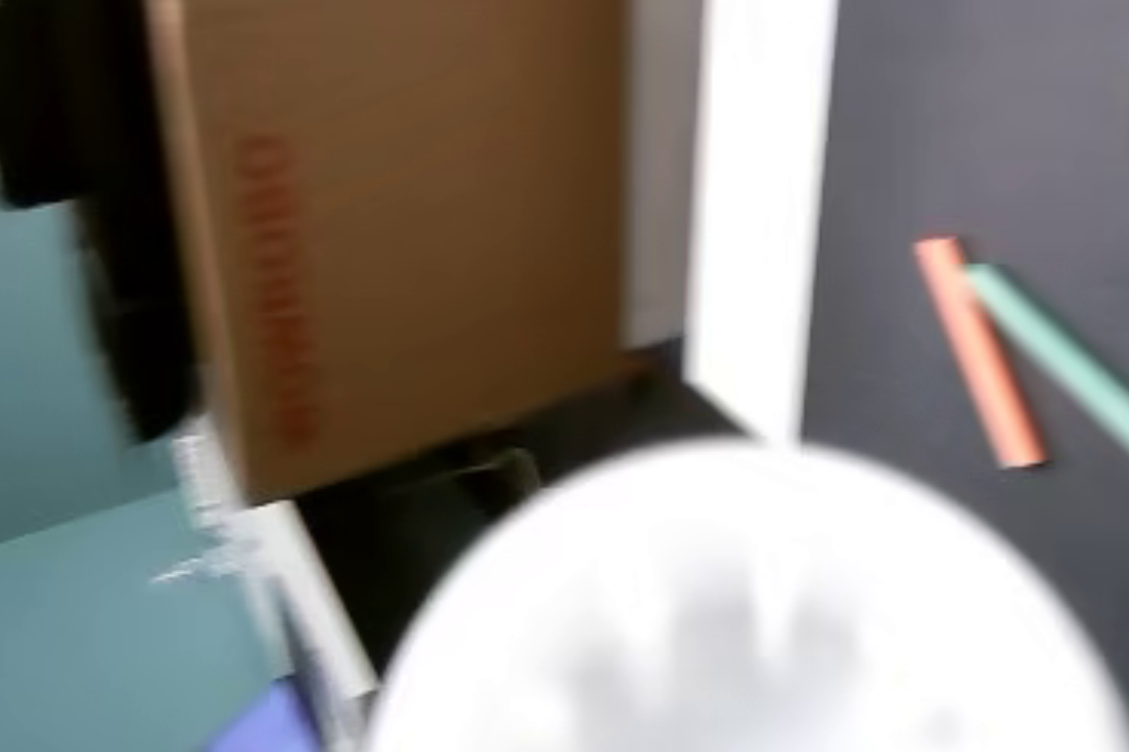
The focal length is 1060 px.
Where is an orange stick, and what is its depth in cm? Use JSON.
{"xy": [980, 360], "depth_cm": 34.7}
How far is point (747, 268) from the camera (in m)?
0.461
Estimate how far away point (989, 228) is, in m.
0.344
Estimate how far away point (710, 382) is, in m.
0.503
